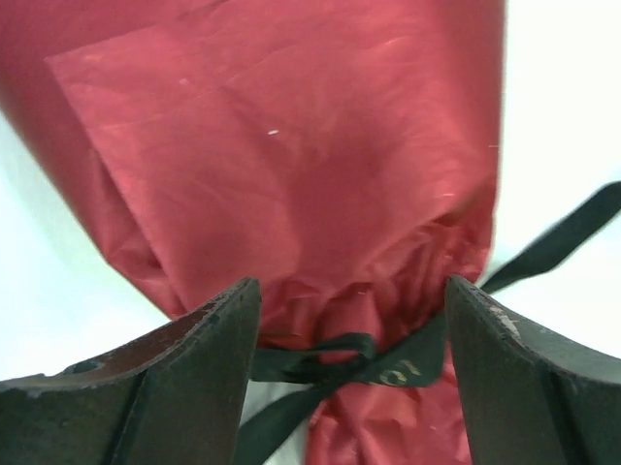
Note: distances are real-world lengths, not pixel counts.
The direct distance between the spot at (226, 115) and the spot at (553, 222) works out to 244 mm.
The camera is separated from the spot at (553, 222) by 291 mm.
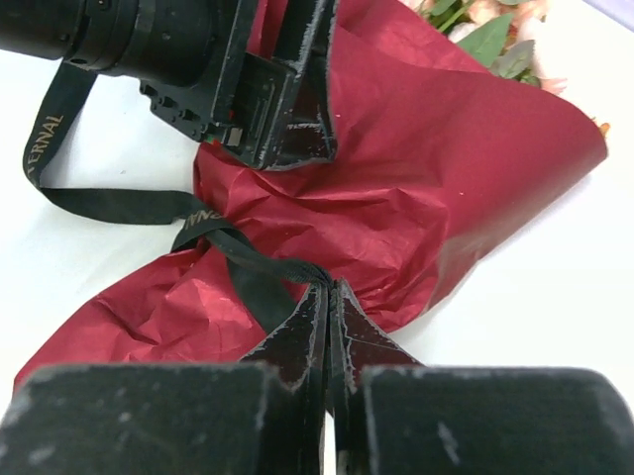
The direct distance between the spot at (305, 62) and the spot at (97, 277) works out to 191 mm.
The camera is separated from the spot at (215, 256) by 255 mm.
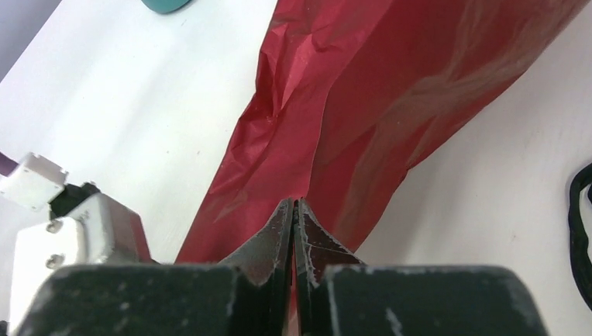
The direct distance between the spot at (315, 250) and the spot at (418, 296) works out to 57 mm.
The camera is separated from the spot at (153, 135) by 400 mm.
